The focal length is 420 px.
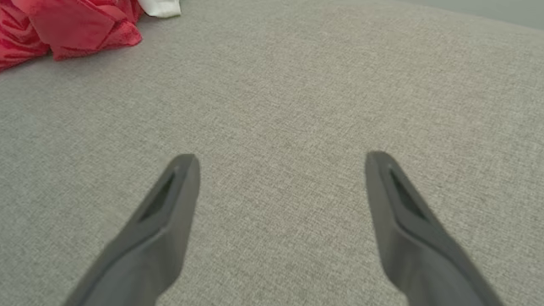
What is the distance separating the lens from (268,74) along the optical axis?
322 mm

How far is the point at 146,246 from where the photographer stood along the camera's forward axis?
0.08 m

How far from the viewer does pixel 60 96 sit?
33.1 cm

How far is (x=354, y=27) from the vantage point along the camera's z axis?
1.233ft

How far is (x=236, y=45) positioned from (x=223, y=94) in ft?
0.24

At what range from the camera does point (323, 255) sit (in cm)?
20.9

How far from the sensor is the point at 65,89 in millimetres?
338

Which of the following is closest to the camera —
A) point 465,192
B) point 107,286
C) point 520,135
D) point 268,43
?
point 107,286

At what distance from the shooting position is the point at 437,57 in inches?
12.87

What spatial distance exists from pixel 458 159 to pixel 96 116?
0.25 meters

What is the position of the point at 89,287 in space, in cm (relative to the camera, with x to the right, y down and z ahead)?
(-3.1, 2.3, 7.1)

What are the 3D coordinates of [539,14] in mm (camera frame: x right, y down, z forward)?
(402, -207, 613)

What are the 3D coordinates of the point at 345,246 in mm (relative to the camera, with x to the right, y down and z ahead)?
(37, 46, 210)

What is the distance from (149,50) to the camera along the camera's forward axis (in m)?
0.37

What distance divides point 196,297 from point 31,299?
3.56 inches

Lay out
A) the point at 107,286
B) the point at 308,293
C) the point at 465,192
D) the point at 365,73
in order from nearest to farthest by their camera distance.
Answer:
the point at 107,286, the point at 308,293, the point at 465,192, the point at 365,73

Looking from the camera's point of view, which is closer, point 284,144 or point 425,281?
point 425,281

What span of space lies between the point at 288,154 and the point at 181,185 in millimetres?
166

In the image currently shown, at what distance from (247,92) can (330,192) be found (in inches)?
4.38

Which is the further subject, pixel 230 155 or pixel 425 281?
pixel 230 155

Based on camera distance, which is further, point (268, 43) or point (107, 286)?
point (268, 43)

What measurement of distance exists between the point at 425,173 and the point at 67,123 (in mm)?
250

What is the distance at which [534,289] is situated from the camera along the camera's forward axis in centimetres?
18.6
